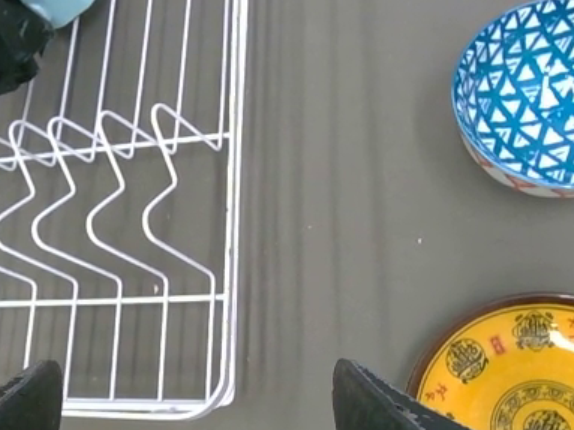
1. Right or left: which way to slide the gripper toward the blue patterned bowl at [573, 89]?
right
